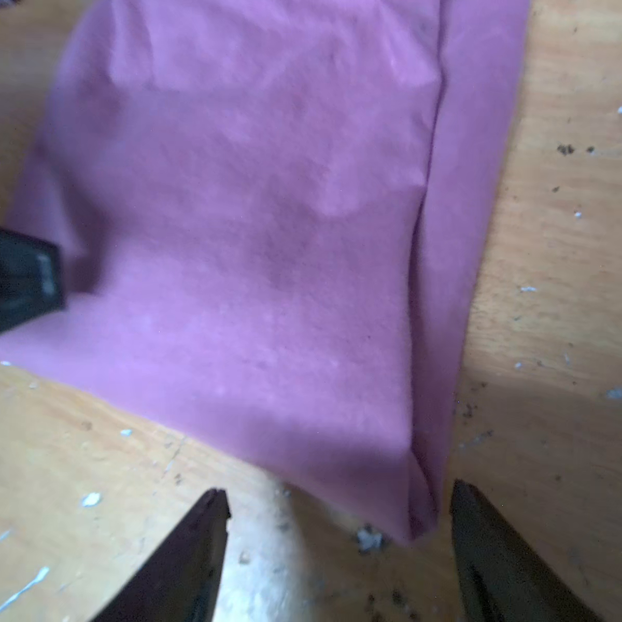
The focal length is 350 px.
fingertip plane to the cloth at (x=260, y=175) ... 6.5 cm
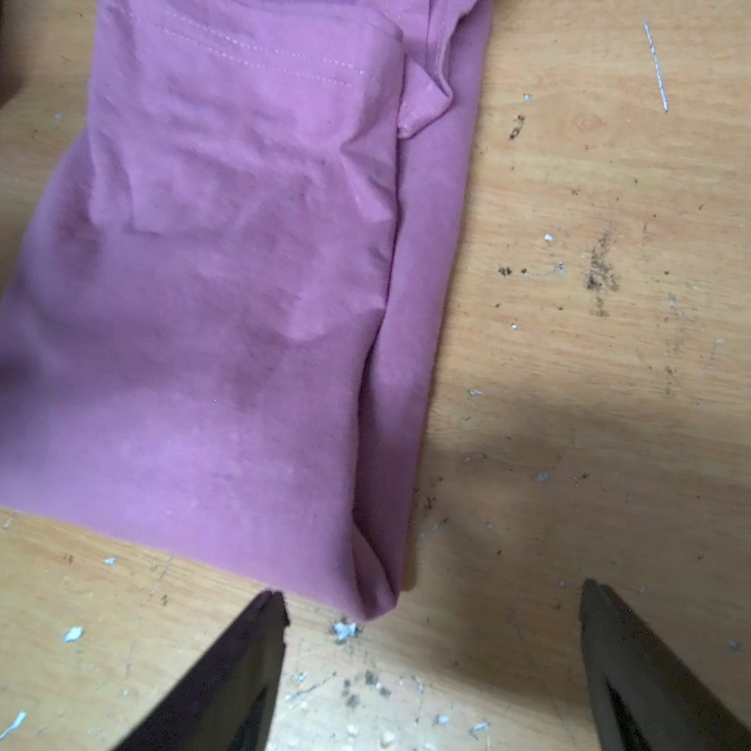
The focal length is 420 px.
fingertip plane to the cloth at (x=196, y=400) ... 5.8 cm
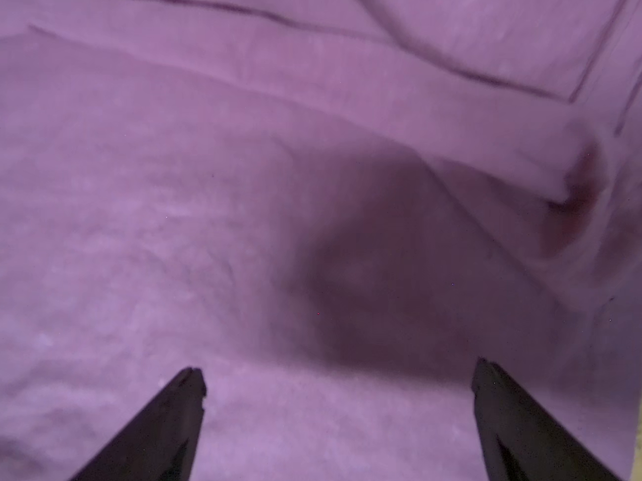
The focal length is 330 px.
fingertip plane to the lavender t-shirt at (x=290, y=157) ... 7.4 cm
